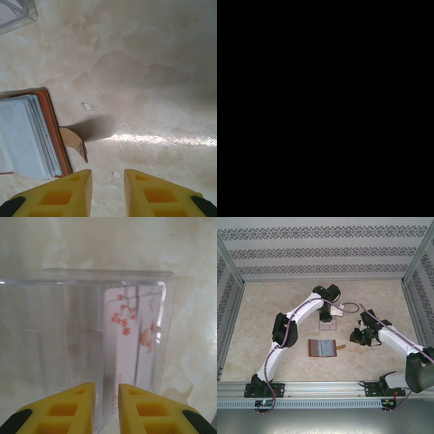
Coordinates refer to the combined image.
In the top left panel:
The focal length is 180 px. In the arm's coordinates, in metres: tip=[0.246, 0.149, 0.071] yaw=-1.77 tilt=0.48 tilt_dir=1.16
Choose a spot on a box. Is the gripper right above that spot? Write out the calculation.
Box: at (3, 18)
Spot straight below the gripper: (142, 129)
Error right in the image: about -0.135 m
Error up in the image: about 0.090 m
Image right, in the arm's axes = (cos(yaw), sin(yaw)) = (cos(-1.77), sin(-1.77)) = (-0.198, -0.980)
Image up, in the arm's axes = (-sin(yaw), cos(yaw)) = (0.980, -0.198)
Move = error right * image right + error up * image up = -0.135 * (-0.198, -0.980) + 0.090 * (0.980, -0.198) = (0.115, 0.114) m
New position = tip + move = (0.246, 0.149) + (0.115, 0.114) = (0.361, 0.263) m
Distance to move = sqrt(0.115^2 + 0.114^2) = 0.162 m
Lined up (within 0.02 m)? 0.162 >= 0.02, so no
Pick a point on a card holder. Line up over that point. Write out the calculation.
Card holder: at (48, 130)
Spot straight below the gripper: (142, 129)
Error right in the image: about -0.097 m
Error up in the image: about -0.019 m
Image right, in the arm's axes = (cos(yaw), sin(yaw)) = (cos(-1.77), sin(-1.77)) = (-0.198, -0.980)
Image up, in the arm's axes = (-sin(yaw), cos(yaw)) = (0.980, -0.198)
Move = error right * image right + error up * image up = -0.097 * (-0.198, -0.980) + (-0.019) * (0.980, -0.198) = (0.001, 0.099) m
New position = tip + move = (0.246, 0.149) + (0.001, 0.099) = (0.247, 0.248) m
Distance to move = sqrt(0.001^2 + 0.099^2) = 0.099 m
Lined up before moving (within 0.02 m)? 0.099 >= 0.02, so no
